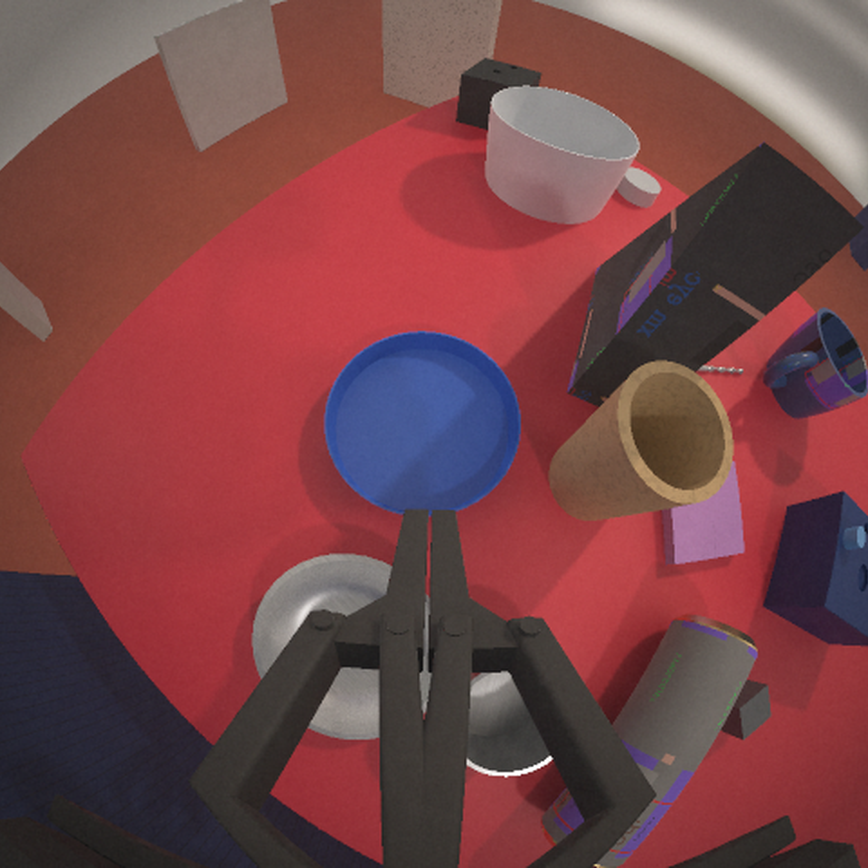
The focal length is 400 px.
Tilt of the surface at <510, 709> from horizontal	0°
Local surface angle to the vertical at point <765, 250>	0°
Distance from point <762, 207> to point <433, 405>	6.7 in
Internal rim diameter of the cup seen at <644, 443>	1.7 in
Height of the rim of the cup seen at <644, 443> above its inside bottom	3.0 in
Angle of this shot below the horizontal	72°
